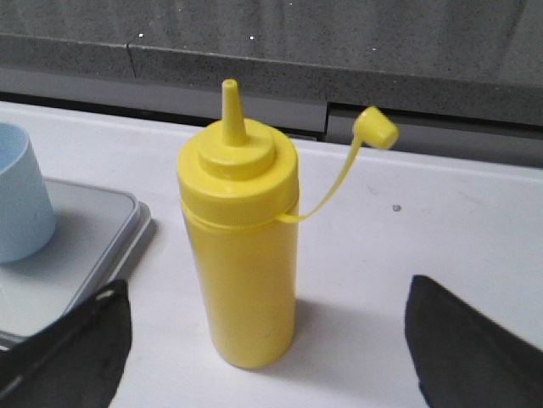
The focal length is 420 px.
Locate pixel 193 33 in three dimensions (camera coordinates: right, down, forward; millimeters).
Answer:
(-88, -185, 486)

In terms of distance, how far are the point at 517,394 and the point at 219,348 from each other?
24.5 centimetres

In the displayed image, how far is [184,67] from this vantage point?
46.8cm

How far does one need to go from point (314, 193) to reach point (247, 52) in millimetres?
169

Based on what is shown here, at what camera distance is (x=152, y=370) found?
29.2 centimetres

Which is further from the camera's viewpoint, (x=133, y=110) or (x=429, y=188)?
(x=133, y=110)

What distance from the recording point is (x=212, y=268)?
0.221 metres

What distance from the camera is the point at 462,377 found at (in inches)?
3.40

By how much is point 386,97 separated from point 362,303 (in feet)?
0.703

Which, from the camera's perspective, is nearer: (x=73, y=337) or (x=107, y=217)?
(x=73, y=337)

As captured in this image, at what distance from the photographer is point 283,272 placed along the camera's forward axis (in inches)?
9.19

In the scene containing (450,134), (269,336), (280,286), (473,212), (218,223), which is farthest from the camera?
(450,134)

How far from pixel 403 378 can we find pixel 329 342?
0.054 metres

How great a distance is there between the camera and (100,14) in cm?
52.7

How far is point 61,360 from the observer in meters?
0.077

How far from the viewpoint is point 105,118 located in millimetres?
535

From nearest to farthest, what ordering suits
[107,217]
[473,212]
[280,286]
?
[280,286], [107,217], [473,212]

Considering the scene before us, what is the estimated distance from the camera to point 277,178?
0.192m

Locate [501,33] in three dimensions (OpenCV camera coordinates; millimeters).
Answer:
(263, -182, 477)

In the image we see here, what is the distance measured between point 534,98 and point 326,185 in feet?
0.686

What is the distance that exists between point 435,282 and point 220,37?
0.433m

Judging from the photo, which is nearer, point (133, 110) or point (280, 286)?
point (280, 286)

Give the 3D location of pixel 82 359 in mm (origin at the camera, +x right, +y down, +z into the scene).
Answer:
(-38, 34, 86)
